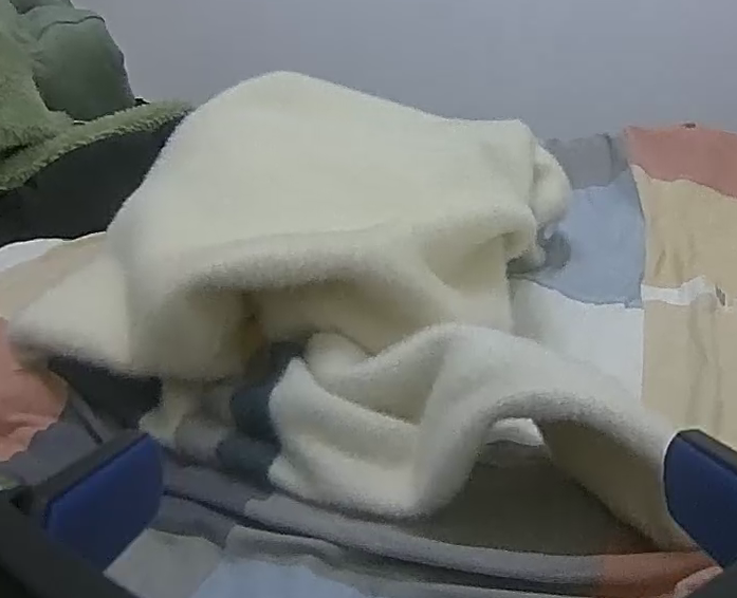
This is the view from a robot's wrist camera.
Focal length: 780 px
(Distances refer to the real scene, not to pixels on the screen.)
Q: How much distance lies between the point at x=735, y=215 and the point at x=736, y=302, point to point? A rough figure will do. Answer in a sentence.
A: It's about 8 inches.
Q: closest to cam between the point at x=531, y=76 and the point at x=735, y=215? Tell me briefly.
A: The point at x=735, y=215, I think.
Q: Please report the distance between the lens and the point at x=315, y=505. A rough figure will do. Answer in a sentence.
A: Its depth is about 15 inches.
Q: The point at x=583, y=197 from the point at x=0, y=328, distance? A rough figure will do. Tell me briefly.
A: About 22 inches, straight-line.
